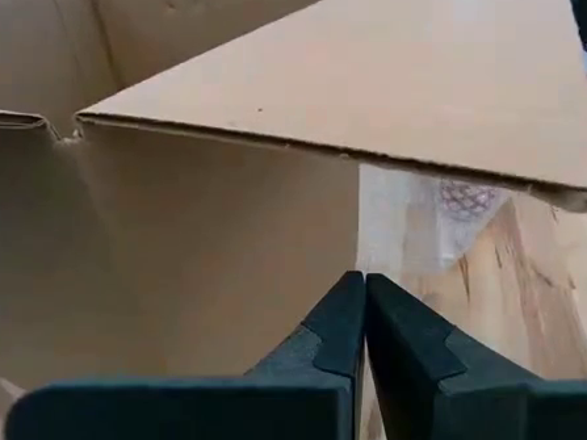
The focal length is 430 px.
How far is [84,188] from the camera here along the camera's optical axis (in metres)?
0.131

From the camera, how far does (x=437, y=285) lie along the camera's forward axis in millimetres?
443

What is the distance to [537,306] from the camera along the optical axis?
1.352ft

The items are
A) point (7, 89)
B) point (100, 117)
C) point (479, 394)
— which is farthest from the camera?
point (7, 89)

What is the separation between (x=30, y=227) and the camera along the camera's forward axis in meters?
0.154

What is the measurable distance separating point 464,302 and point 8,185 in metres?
0.398

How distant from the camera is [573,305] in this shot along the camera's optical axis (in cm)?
41.1

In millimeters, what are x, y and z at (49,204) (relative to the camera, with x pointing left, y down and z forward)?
(77, -5, 141)

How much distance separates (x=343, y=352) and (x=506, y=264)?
1.499 feet

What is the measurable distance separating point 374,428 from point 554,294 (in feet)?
0.807

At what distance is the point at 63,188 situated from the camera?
0.134 m

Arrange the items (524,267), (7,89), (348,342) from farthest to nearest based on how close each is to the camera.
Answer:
(524,267) → (7,89) → (348,342)

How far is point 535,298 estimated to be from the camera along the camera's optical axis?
0.420m

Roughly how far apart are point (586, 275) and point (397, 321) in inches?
18.63

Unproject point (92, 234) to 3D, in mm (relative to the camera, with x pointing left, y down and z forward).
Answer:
(65, 5, 144)

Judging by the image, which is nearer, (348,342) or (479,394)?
(479,394)

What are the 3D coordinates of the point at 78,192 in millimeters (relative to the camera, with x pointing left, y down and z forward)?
(64, -8, 133)

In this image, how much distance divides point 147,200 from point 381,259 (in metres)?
0.370

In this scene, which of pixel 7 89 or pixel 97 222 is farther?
pixel 7 89

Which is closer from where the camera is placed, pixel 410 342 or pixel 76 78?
pixel 410 342

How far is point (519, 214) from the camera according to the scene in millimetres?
521

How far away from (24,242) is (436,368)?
0.157 m

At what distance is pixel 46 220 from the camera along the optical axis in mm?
148
